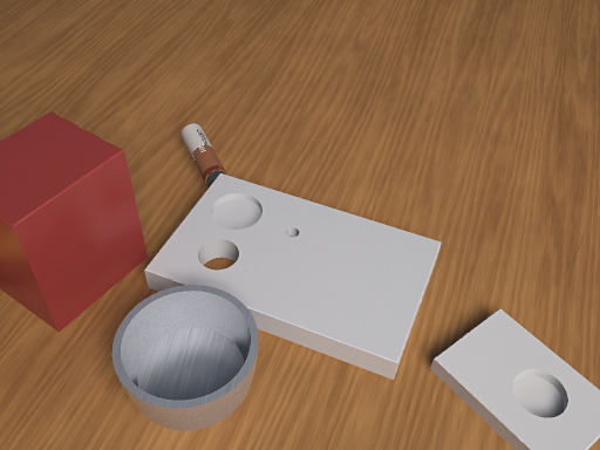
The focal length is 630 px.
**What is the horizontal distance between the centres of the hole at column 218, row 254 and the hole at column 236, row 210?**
3.3cm.

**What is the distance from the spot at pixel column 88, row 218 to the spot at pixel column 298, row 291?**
10.6cm.

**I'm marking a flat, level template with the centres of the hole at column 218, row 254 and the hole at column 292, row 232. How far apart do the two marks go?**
4.2cm.

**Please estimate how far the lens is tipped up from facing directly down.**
44 degrees.

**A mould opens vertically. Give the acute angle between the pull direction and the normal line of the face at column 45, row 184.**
0 degrees.

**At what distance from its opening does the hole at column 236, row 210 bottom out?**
0.5cm.

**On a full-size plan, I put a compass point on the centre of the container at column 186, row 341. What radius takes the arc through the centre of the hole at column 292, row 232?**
9.2cm.

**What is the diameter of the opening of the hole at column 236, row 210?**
2.9cm.

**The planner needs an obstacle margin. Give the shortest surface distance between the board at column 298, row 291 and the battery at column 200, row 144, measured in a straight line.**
0.4cm.

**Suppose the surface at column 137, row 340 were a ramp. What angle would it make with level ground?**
82 degrees.

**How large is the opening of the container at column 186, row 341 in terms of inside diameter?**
5.7cm.

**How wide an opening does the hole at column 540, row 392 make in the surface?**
2.4cm.

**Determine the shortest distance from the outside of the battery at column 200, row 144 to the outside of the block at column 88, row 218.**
6.0cm.

